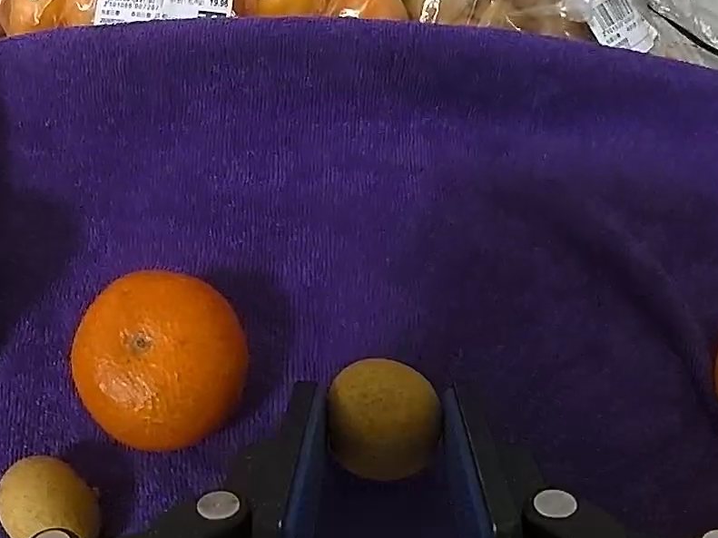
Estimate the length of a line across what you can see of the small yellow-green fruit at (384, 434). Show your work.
Actual span ~ 2.7 cm
Edge pixels: (384, 359), (384, 481)
Span in the image = 481 - 359 = 122 px
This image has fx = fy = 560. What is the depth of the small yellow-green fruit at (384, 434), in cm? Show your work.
Distance from the camera = focal length * actual span / span in the image = 560 * 2.7 / 122 = 12.4 cm
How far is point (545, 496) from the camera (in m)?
0.079
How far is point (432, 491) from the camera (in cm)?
12.8
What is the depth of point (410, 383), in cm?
11.9
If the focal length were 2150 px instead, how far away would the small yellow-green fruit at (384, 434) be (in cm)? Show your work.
Distance from the camera = focal length * actual span / span in the image = 2150 * 2.7 / 122 = 47.6 cm
